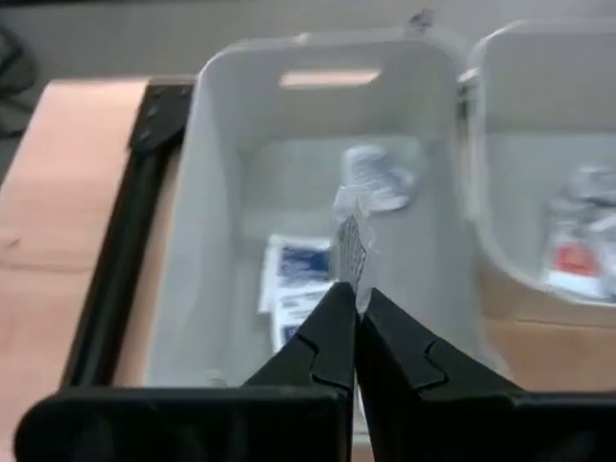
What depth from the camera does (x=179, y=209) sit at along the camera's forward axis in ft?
0.646

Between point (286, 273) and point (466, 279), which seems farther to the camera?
point (286, 273)

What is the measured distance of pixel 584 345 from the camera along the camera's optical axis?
216 mm

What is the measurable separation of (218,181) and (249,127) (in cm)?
4.6

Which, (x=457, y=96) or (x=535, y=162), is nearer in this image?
(x=457, y=96)

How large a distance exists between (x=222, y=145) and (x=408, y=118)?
0.383 feet

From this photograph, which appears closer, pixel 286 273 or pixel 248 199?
pixel 286 273

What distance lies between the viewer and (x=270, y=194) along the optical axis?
273 mm

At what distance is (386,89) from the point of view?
24.5 centimetres

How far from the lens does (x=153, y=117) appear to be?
30.2 cm

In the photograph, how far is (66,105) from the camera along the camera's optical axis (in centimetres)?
33.8

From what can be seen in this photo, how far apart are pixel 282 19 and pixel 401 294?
1.542 meters

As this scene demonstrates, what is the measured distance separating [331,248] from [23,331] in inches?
7.94

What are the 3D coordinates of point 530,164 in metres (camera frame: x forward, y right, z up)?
(0.257, 0.139, 0.041)

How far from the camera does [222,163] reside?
247 millimetres

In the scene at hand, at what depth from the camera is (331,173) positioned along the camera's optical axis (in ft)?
0.901

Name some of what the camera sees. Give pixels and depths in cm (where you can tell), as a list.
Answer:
- small sachet (350,244)
- end grey tray (213,231): 23.1 cm

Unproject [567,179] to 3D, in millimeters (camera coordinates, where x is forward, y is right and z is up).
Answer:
(250, 158, 32)
